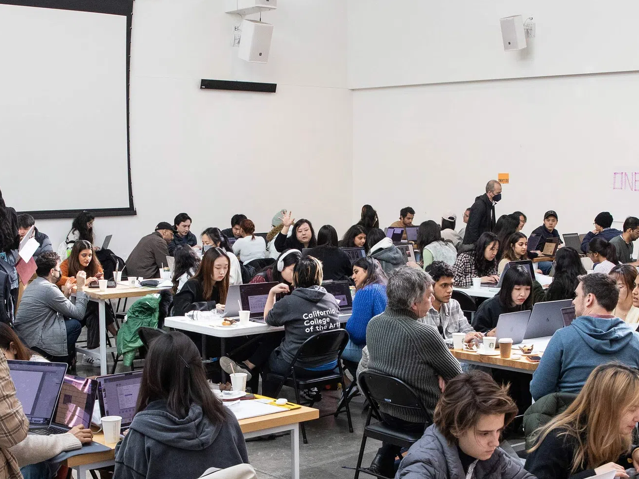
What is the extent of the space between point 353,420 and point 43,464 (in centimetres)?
389

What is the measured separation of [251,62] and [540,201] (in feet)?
15.4

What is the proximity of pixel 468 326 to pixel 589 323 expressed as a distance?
216 centimetres

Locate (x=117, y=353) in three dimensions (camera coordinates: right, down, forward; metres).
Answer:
(-1.79, 1.01, 9.03)

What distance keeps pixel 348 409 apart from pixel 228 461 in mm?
3698

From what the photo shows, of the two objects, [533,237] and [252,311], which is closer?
[252,311]

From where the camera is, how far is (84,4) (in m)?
13.5

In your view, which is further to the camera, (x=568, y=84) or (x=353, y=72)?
(x=353, y=72)

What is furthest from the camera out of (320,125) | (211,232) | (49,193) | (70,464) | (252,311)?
(320,125)

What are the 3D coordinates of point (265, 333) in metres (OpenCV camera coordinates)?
(-0.41, 0.71, 7.72)

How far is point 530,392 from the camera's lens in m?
5.92

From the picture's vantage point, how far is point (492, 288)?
949cm

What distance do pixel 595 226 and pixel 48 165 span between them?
6.99 meters

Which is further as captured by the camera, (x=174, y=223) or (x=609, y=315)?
(x=174, y=223)

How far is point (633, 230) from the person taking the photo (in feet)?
37.7

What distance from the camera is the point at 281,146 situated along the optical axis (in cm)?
1577

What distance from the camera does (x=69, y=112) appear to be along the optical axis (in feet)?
44.0

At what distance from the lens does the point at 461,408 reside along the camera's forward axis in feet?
11.0

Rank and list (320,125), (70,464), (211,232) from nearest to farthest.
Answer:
1. (70,464)
2. (211,232)
3. (320,125)

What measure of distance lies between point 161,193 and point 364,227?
3865 millimetres

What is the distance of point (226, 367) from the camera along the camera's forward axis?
20.1ft

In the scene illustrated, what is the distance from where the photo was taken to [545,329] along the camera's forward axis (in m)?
7.11

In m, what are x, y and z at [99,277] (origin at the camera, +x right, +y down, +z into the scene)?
(-2.19, 0.38, 10.14)
